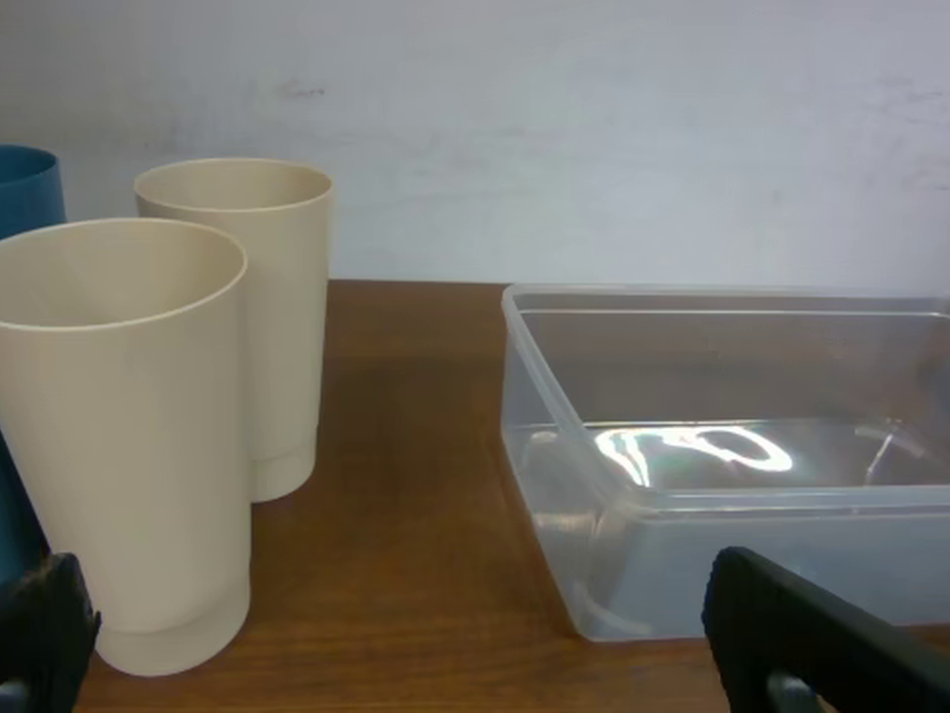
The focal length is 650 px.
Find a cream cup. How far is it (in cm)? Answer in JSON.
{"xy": [127, 436], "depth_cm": 19.1}
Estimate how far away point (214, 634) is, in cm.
26.4
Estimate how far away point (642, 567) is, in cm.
25.1
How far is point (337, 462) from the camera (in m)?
0.39
